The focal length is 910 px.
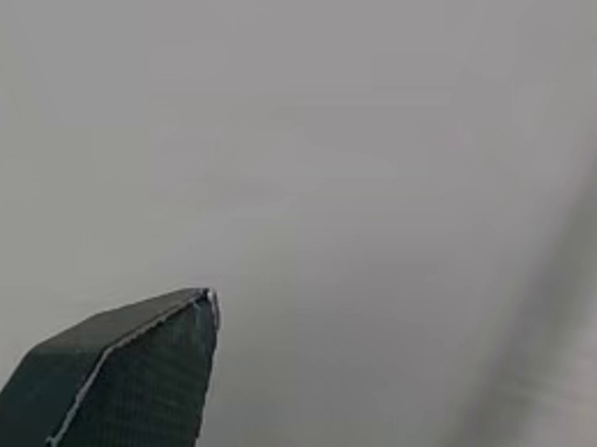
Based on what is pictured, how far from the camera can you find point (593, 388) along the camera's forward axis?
14.5cm

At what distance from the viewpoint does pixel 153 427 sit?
0.09 meters

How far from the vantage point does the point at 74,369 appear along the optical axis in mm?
77

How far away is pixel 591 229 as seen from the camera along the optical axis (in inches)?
6.62

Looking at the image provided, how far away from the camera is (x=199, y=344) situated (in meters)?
0.10
